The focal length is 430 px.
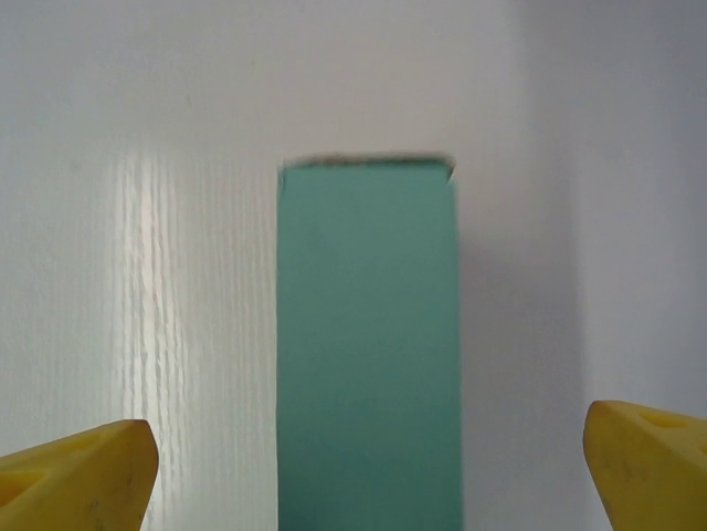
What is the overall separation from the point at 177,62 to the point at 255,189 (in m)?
0.071

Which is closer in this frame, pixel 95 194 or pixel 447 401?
pixel 447 401

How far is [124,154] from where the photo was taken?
0.198 meters

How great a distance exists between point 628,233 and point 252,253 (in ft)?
0.565

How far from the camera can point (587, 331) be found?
0.194 m

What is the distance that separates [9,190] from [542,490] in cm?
27.9

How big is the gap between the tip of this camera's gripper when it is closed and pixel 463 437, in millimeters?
118

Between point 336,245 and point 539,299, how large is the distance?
0.455 feet

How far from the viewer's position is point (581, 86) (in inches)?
7.91

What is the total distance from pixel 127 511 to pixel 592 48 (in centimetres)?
24.8

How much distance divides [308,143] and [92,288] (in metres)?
0.119

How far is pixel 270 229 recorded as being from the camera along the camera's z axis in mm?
198

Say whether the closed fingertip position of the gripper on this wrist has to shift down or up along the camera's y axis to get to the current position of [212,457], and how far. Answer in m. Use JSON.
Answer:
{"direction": "down", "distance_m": 0.050}

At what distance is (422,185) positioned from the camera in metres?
0.090

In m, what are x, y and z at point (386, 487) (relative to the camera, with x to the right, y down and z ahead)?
(0.006, 0.044, 0.085)

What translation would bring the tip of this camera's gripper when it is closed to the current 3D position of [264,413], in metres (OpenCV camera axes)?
(-0.041, 0.030, 0.097)

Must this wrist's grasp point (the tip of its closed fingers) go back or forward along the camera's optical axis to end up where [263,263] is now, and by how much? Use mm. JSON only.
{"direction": "forward", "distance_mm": 104}

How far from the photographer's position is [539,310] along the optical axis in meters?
0.195

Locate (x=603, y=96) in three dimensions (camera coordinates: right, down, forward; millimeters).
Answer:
(116, -79, 200)

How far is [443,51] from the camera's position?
203mm

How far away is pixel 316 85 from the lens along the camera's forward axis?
7.99 inches

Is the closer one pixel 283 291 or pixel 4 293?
pixel 283 291

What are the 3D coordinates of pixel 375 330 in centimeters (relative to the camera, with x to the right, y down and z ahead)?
(0.4, 1.3, 8.8)

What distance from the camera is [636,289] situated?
19.5 centimetres

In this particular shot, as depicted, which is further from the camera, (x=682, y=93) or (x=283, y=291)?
(x=682, y=93)
